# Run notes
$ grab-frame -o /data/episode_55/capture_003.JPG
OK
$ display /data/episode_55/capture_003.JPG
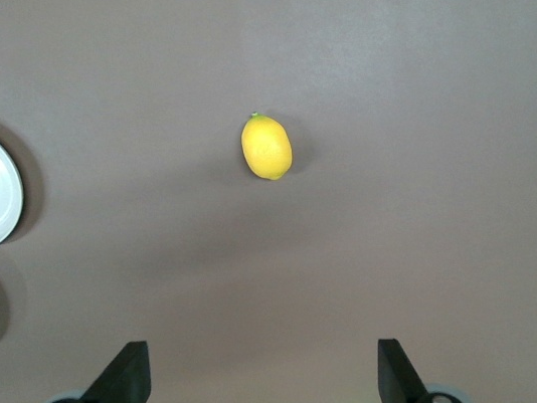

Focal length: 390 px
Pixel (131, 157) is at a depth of 572 mm.
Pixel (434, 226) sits 566 mm from the camera.
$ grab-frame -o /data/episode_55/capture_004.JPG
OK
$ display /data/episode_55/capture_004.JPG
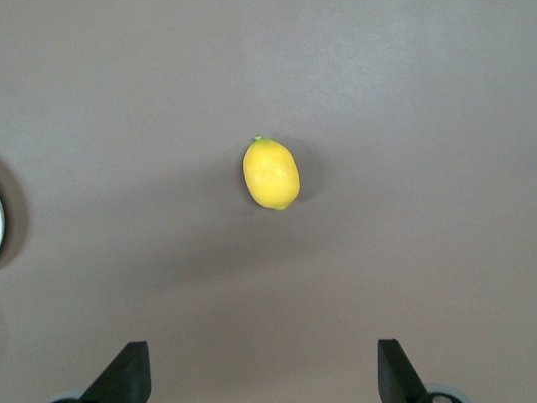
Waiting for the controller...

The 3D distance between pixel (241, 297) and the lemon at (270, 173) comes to 201 mm.
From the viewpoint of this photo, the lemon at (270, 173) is 442 mm away.
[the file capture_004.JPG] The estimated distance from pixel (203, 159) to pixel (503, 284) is 439 mm.
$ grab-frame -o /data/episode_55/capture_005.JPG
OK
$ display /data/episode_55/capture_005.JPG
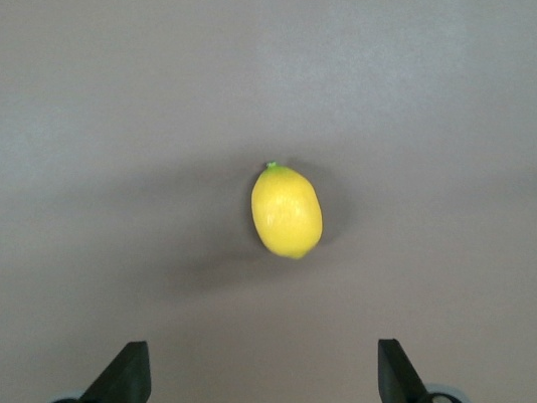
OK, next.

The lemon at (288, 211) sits 336 mm from the camera.
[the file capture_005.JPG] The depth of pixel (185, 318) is 434 mm.
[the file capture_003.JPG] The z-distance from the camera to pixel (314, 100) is 535 mm.
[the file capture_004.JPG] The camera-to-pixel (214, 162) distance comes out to 508 mm.
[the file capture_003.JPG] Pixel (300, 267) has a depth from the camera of 596 mm.
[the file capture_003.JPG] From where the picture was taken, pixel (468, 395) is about 634 mm away.
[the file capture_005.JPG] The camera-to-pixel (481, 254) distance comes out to 394 mm.
